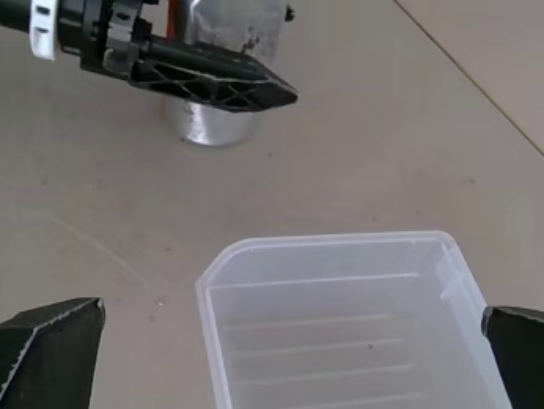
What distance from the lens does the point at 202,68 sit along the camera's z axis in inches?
10.83

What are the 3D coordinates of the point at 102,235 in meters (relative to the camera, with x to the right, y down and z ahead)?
(-0.077, 0.014, 0.281)

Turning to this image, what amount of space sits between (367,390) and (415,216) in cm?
11.4

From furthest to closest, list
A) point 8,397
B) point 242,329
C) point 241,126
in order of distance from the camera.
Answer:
point 241,126 > point 242,329 > point 8,397

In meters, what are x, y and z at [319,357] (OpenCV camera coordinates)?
(0.020, 0.064, 0.255)

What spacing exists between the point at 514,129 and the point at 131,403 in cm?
29.6

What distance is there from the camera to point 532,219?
348mm

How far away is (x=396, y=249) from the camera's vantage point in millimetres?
263

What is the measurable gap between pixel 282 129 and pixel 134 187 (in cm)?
9.6

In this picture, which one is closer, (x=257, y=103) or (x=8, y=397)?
(x=8, y=397)

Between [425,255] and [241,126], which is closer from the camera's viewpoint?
[425,255]

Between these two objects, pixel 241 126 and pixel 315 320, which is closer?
pixel 315 320

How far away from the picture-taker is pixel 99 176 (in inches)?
11.96

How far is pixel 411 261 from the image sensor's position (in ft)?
0.884

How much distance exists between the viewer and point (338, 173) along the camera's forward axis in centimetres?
34.2

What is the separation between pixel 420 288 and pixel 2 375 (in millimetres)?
230

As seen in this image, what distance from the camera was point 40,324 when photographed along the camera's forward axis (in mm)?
77

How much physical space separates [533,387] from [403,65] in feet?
1.191

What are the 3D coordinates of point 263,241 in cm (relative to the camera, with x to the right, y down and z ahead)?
(-0.3, 1.5, 24.1)

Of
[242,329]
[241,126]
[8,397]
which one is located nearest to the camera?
[8,397]

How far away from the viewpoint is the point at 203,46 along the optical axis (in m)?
0.283

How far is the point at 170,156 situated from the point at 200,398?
0.443 feet

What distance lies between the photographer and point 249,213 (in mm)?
309
